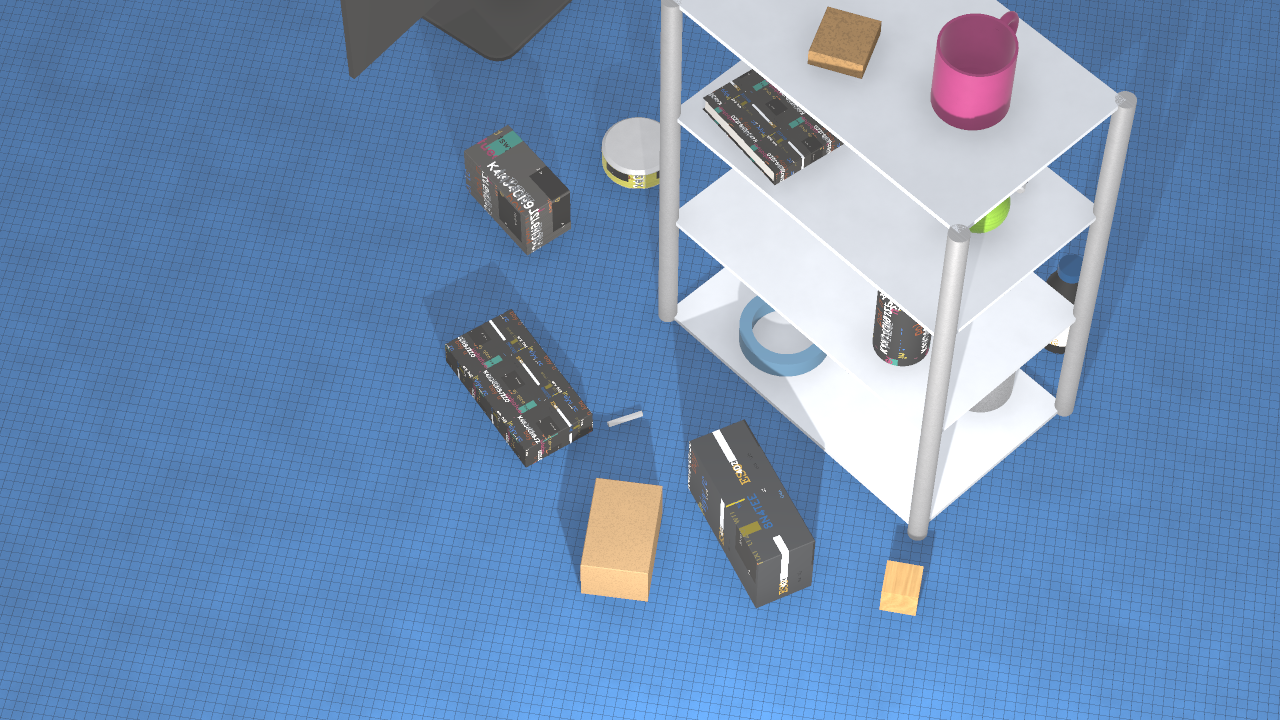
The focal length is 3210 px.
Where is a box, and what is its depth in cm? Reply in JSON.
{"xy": [517, 189], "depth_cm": 363.9}
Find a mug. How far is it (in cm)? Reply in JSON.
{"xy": [975, 70], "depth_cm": 312.3}
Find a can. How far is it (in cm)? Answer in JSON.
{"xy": [633, 153], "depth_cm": 371.8}
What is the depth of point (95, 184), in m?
3.737
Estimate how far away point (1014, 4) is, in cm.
388.8
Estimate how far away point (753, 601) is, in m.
3.421
